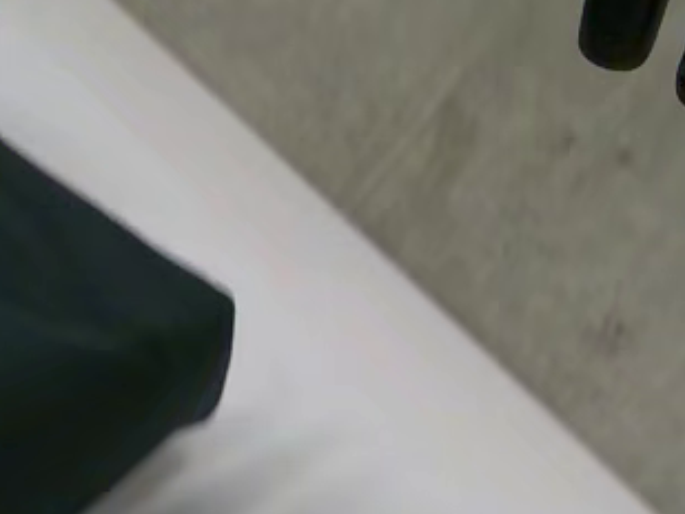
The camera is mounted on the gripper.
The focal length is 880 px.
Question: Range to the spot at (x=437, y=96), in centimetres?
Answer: 64.4 centimetres.

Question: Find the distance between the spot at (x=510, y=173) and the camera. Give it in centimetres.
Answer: 62.4 centimetres.

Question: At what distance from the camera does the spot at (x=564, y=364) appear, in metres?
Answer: 0.616 metres.

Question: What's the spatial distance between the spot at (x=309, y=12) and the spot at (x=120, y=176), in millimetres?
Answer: 268 millimetres.

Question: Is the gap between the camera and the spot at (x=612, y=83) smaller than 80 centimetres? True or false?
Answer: True.

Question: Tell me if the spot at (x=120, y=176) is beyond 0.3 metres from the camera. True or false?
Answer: True.

